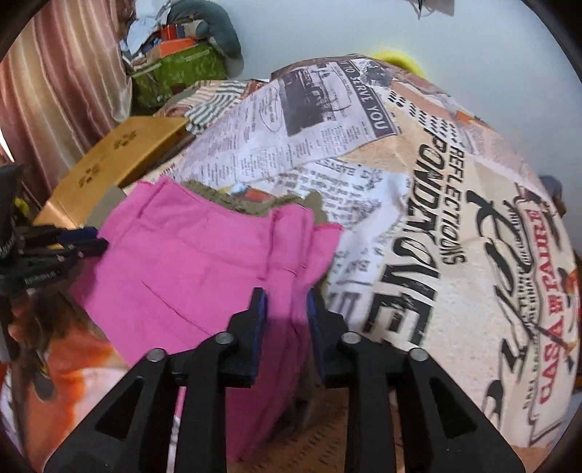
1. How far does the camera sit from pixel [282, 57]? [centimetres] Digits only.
95.2
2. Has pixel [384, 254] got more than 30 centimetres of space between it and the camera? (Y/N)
N
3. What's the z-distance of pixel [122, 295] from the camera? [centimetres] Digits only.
15.4
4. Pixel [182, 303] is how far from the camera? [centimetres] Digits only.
14.4
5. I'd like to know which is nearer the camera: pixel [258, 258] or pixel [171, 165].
pixel [258, 258]
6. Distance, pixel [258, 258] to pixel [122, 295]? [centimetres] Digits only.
12.8
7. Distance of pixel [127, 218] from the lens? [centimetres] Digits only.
19.6
